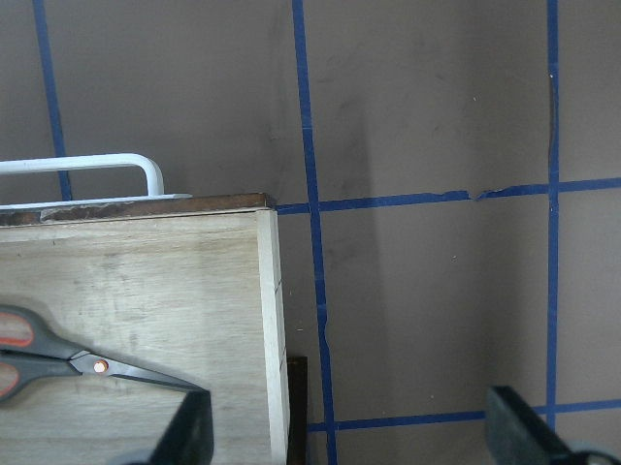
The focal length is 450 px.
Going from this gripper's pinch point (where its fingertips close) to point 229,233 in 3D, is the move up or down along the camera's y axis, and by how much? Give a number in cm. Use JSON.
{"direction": "up", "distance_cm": 5.7}

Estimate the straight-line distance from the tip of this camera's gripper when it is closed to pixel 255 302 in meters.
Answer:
0.20

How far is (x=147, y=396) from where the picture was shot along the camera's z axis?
0.35 metres

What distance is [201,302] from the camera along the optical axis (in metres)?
0.35

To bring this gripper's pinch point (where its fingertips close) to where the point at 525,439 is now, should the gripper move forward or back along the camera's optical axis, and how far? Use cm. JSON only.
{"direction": "back", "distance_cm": 4.2}

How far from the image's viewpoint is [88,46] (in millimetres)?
426

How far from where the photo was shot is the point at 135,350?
0.35 meters

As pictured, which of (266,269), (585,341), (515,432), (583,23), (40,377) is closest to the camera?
(515,432)

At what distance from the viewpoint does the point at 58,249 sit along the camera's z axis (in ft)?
1.14

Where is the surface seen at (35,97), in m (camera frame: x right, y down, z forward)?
(-0.273, -0.129, 0.433)

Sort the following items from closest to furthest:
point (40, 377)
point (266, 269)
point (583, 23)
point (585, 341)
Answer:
point (266, 269) → point (40, 377) → point (583, 23) → point (585, 341)

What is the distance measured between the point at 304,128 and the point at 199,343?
0.22 meters

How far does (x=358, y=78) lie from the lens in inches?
16.98

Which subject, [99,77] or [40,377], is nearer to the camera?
[40,377]

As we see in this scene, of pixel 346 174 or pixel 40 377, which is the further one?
pixel 346 174

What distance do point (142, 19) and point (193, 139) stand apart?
119 mm

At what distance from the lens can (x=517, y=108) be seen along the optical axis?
436mm

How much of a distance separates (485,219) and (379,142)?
0.13 meters

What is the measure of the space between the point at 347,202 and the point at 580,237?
240mm

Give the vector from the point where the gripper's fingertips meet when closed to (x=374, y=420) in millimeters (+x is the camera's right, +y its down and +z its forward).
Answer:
(52, 148, 326)

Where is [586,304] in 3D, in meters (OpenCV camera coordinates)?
(0.282, 0.079, 0.467)

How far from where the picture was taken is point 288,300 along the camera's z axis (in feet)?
1.53

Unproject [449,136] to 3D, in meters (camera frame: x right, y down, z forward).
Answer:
(0.131, -0.092, 0.440)

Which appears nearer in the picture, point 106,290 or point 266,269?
point 266,269

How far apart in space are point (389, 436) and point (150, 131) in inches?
15.99

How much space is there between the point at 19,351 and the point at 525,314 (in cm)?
46.4

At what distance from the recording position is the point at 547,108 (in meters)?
0.44
